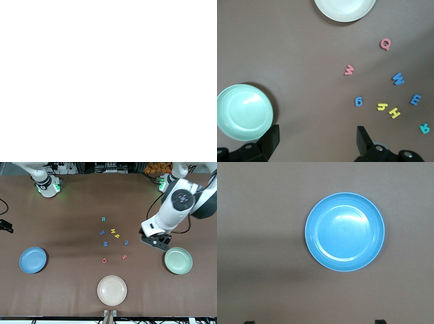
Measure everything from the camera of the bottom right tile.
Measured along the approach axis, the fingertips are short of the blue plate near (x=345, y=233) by 360 millimeters.
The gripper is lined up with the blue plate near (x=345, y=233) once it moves 54 millimeters to the right and 62 millimeters up.
